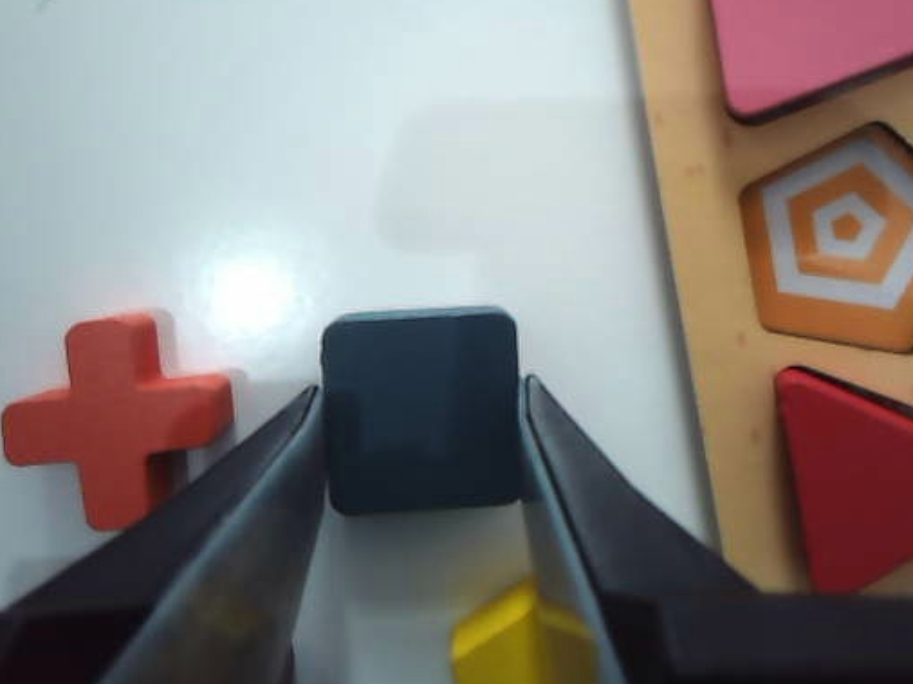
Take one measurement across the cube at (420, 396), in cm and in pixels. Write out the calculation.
True size ~ 3.3 cm
Endpoints: (416, 312), (427, 512)
Size in pixels = sqrt((427 - 416)**2 + (512 - 312)**2) = 200 px
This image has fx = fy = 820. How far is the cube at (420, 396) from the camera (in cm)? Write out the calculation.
Distance from the camera = focal length * true size / size in pixels = 820 * 3.3 / 200 = 13.5 cm
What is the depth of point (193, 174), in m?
0.146
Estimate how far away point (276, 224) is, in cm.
14.6
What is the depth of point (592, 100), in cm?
14.2
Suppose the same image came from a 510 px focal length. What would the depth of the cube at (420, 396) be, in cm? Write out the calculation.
Distance from the camera = focal length * true size / size in pixels = 510 * 3.3 / 200 = 8.4 cm
